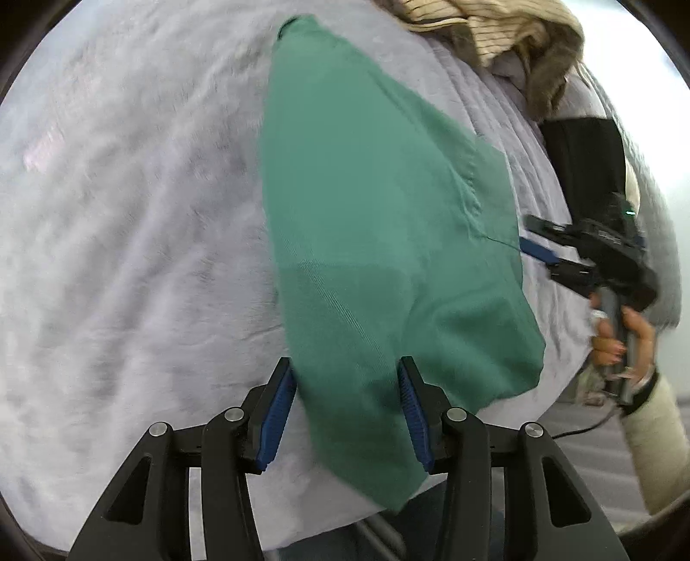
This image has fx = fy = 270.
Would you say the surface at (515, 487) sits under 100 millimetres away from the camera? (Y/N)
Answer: Y
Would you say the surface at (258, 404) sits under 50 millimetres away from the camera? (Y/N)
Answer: N
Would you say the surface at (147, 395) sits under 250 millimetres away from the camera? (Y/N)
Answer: Y
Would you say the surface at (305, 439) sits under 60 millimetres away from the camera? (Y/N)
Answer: N
